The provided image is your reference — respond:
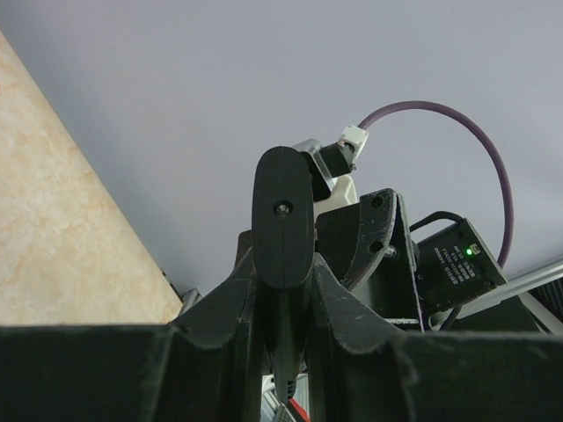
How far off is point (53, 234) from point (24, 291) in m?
0.108

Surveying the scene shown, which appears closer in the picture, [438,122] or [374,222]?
[374,222]

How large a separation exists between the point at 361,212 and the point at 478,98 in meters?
0.621

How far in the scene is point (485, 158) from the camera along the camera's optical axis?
754 millimetres

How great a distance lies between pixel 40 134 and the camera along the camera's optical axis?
62.3 centimetres

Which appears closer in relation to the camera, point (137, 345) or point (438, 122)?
point (137, 345)

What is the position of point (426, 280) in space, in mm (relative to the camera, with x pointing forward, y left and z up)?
(280, -107, -51)

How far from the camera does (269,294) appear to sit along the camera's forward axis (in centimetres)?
9.0

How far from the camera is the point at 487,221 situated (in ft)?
2.627

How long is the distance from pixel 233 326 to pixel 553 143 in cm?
87.1

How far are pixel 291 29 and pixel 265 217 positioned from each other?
67.9 cm

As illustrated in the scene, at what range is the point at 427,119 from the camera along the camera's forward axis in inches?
28.79

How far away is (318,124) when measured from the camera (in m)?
0.741

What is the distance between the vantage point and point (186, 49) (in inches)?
27.73

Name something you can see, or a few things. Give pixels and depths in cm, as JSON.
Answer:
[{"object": "lifted remote control", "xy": [283, 211], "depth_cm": 9.5}]

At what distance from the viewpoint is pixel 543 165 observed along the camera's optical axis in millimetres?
754

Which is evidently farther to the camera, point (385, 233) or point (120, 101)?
point (120, 101)

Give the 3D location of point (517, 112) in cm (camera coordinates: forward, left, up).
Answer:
(72.1, -45.4, 18.8)
